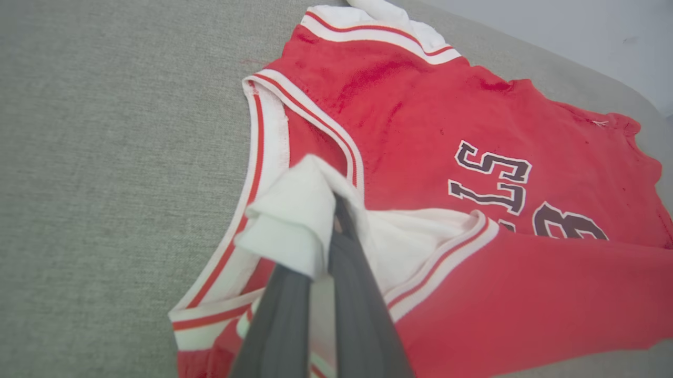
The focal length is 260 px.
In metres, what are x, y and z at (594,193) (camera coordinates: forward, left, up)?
(0.232, -0.243, -0.013)

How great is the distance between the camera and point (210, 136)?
15.8 centimetres

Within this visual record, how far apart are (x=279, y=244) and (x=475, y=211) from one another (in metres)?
0.153

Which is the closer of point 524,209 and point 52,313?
point 52,313

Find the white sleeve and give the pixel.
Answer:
(295, 220)

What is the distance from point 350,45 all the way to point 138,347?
232 mm

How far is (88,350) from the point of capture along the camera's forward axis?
0.105 metres

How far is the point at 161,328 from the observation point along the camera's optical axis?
0.378 ft

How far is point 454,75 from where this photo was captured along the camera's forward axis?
0.775 feet

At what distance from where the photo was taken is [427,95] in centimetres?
21.7

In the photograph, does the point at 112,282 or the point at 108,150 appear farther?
the point at 108,150

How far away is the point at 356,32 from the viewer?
0.212 metres

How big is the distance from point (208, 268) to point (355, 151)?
0.358 ft

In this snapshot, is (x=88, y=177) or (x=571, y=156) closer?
(x=88, y=177)

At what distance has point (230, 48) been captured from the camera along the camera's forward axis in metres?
0.194

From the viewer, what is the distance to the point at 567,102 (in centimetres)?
29.6

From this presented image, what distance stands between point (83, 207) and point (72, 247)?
20 mm

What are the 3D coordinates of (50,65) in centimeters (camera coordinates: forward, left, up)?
(15.2, 17.9, 7.2)
